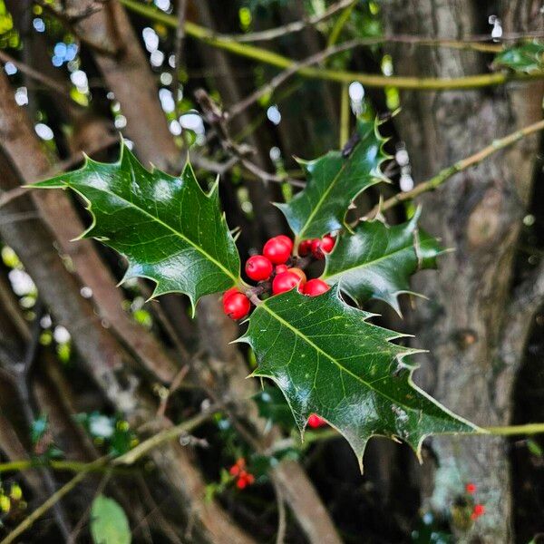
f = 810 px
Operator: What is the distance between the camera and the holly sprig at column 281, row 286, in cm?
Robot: ~22.6 cm
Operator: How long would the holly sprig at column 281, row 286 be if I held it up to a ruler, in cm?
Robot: ~12.6 cm
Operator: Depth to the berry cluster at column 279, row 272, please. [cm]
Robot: ~23.4 cm
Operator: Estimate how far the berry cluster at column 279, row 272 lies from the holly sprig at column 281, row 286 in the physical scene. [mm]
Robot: ~9 mm
